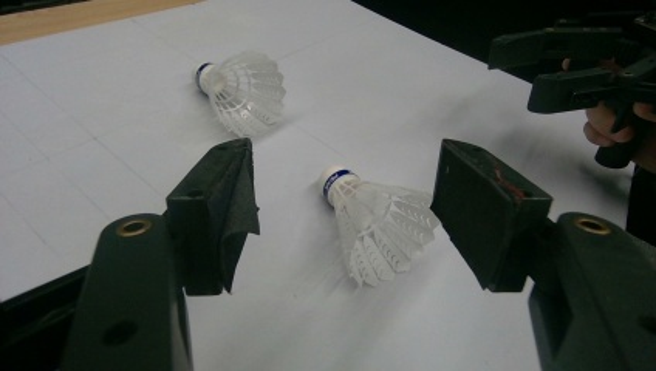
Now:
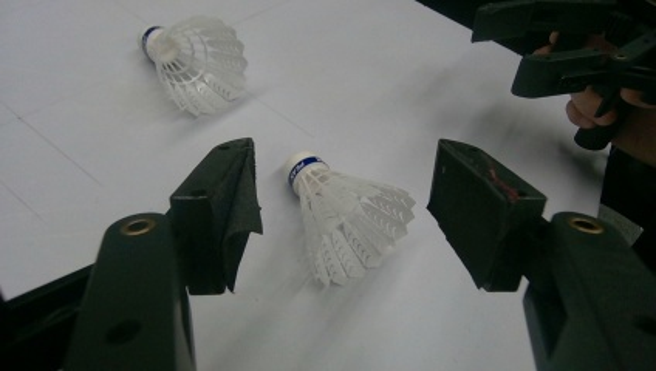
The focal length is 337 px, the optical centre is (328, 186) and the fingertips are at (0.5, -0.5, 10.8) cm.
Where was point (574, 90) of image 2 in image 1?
[587, 105]
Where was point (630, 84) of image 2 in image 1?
[641, 98]
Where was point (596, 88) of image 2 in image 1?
[608, 104]
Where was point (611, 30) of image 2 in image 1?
[620, 54]
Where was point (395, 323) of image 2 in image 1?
[426, 324]
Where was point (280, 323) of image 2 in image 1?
[317, 319]
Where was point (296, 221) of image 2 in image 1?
[330, 228]
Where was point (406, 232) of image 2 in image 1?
[433, 237]
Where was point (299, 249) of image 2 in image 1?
[334, 253]
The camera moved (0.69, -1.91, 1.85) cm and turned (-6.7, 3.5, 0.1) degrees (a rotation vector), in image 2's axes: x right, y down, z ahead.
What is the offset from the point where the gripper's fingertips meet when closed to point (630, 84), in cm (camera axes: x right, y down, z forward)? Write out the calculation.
Match in image 1: (641, 98)
Lens distortion: small
With the camera's turn undone = (641, 98) rotated by (6.7, -3.5, -0.1) degrees = (615, 60)
Parallax in y = 60 − 84 = -24 px
Pixels from centre = 60 − 186 = -126 px
Depth = (focal length × move down − pixels from centre × move ahead) ÷ parallax = (337 × (-1.91) − (-126) × 1.85) ÷ (-24) = (-643.67 − (-233.1)) ÷ (-24) = -410.57 ÷ (-24) = 17.1 cm
Right of the camera ≈ 15.5 cm
Down from the camera ≈ -5.2 cm
Offset = (right, down, depth) − fingertips = (15.5, -5.2, 17.1) − (0.5, -0.5, 10.8) = (15.0, -4.7, 6.3) cm
Is that point where the fingertips would close? no
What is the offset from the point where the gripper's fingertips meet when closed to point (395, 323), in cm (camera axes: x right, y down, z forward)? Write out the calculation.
Match in image 1: (426, 324)
Lens distortion: small
With the camera's turn undone = (426, 324) rotated by (6.7, -3.5, -0.1) degrees = (401, 278)
Parallax in y = 278 − 323 = -45 px
Pixels from centre = 278 − 186 = 92 px
Depth = (focal length × move down − pixels from centre × move ahead) ÷ parallax = (337 × (-1.91) − 92 × 1.85) ÷ (-45) = (-643.67 − 170.2) ÷ (-45) = -813.87 ÷ (-45) = 18.1 cm
Right of the camera = (x − centre x) × depth ÷ focal length = (395 − 328) × 18.1 ÷ 337 = 3.6 cm
Down from the camera = (y − centre y) × depth ÷ focal length = (323 − 186) × 18.1 ÷ 337 = 7.4 cm
Offset = (right, down, depth) − fingertips = (3.6, 7.4, 18.1) − (0.5, -0.5, 10.8) = (3.1, 7.9, 7.3) cm
Is that point where the fingertips would close? no
